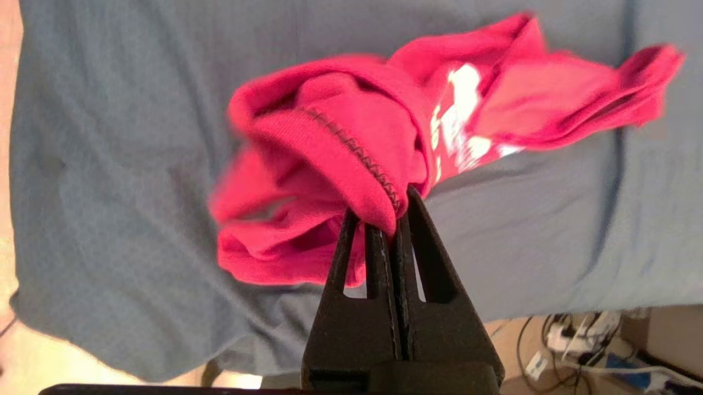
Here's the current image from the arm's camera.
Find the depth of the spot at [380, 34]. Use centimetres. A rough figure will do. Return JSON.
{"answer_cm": 32}

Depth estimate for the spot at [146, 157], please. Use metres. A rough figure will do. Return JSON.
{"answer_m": 0.25}

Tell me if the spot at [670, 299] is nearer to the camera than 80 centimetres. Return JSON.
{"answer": true}

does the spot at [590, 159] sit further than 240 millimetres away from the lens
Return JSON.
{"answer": true}

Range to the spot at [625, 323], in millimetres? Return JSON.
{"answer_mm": 1259}

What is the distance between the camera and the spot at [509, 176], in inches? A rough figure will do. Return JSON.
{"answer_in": 15}

